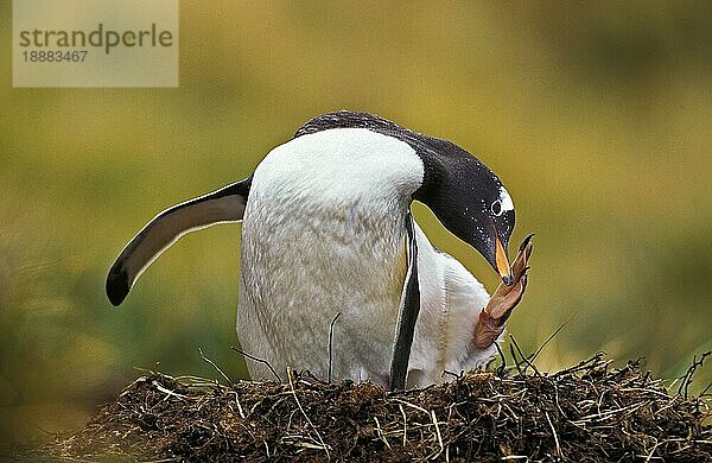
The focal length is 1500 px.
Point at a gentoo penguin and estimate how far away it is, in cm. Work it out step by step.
Position in the image: (356, 253)
Endpoints: (139, 235), (527, 267)
Size in the image = sqrt((527 - 139)**2 + (267 - 235)**2) = 389 px
Real size ~ 36.0 cm
Distance from the camera = focal length * real size / size in the image = 1500 * 36.0 / 389 = 138.8 cm
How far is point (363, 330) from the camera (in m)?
1.384
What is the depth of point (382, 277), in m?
1.384
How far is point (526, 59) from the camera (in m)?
1.780
